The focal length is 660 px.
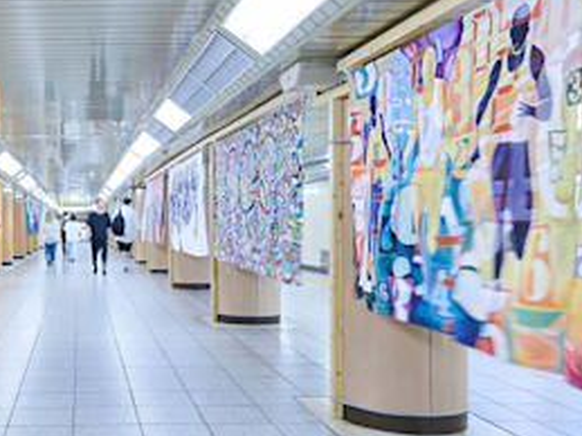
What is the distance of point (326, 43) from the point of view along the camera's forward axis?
17.6 feet

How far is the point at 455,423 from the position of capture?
16.6 feet

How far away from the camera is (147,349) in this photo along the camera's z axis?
7446 mm

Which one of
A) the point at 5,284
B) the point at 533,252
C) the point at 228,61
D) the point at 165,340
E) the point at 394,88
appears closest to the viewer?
the point at 533,252

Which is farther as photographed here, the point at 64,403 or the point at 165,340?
the point at 165,340

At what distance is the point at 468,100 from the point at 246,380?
11.9 feet

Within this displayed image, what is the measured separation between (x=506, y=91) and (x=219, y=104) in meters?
4.79

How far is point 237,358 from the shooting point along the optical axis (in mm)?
7223

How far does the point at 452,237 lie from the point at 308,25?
6.24ft

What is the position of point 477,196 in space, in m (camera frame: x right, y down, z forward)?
(0.76, -0.09, 3.43)

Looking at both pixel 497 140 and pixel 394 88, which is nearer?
pixel 497 140

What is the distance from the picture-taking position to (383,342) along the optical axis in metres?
4.95

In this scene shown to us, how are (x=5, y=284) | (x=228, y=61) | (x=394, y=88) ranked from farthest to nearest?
(x=5, y=284)
(x=228, y=61)
(x=394, y=88)

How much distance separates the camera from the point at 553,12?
9.36 ft

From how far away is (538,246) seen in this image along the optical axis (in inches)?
117

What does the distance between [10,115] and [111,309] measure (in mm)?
3574

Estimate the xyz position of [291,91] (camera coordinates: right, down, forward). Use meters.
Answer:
(-0.07, -1.07, 5.90)

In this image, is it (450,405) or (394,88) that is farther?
(450,405)

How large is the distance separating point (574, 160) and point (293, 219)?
11.6 feet

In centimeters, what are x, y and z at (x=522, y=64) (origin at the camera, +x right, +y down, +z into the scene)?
(83, -60, 307)

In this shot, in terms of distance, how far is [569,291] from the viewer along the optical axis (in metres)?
2.81

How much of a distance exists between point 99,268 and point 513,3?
17.0m

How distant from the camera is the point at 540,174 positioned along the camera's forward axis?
2.96 meters
